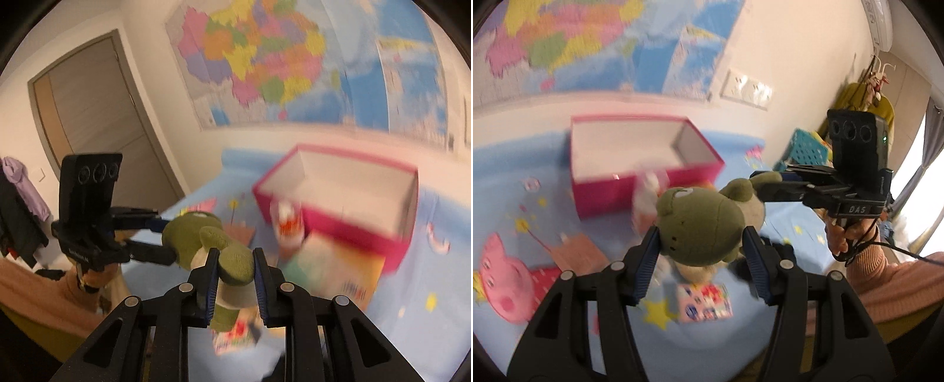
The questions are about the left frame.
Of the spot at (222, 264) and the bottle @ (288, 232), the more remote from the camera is the bottle @ (288, 232).
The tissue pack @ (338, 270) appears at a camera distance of 18.8 centimetres.
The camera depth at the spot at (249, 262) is 10.2 centimetres.
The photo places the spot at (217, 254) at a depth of 11.1 centimetres.
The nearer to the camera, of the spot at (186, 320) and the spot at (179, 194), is the spot at (186, 320).
